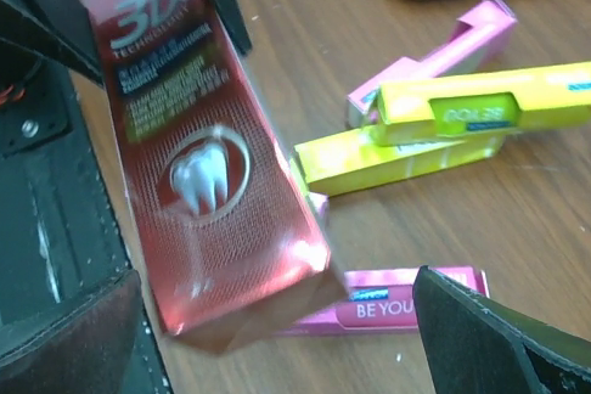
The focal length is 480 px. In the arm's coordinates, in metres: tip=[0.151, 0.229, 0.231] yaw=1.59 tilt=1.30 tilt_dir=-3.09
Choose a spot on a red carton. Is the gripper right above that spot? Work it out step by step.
Red carton: pixel (237, 251)
Spot straight below the gripper: (276, 276)
Gap right in the picture ≈ -0.011 m
Gap up in the picture ≈ 0.005 m
Picture right, in the arm's axes = (cos(yaw), sin(yaw)) = (cos(1.59), sin(1.59)) = (-0.019, 1.000)
Picture up, in the arm's axes = (-sin(yaw), cos(yaw)) = (-1.000, -0.019)
Move = gap right · picture right + gap up · picture up = -0.011 · (-0.019, 1.000) + 0.005 · (-1.000, -0.019) = (-0.005, -0.011) m
Goal = tip + move = (0.151, 0.229) + (-0.005, -0.011) = (0.146, 0.218) m
Distance to move = √((-0.005)² + (-0.011)²) = 0.012 m
Lined up (within 0.02 m)? 0.012 < 0.02, so yes
